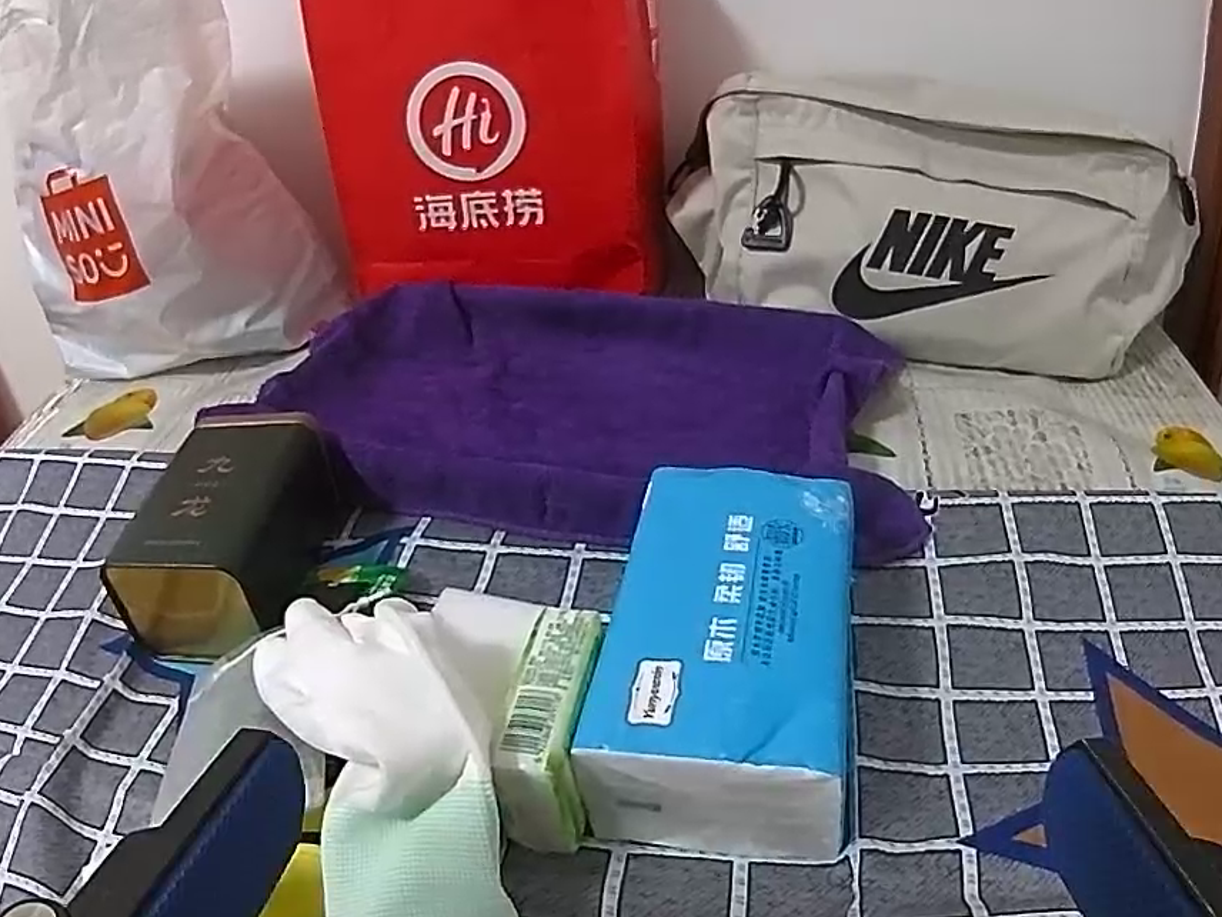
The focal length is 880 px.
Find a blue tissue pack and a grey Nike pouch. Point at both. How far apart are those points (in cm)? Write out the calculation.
Blue tissue pack: pixel (713, 737), depth: about 26.9 cm
Grey Nike pouch: pixel (982, 227), depth: about 52.4 cm
Gap across the image: about 30.9 cm
Depth gap = 52.4 - 26.9 = 25.5 cm
Distance = sqrt(gap across the image^2 + depth gap^2) = sqrt(30.9^2 + 25.5^2) = 40.1 cm
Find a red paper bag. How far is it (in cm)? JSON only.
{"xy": [491, 92], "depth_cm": 52.9}
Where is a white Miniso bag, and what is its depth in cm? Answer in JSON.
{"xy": [166, 240], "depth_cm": 51.2}
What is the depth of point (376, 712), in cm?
26.7
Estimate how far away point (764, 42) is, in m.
0.622
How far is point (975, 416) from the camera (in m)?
0.518
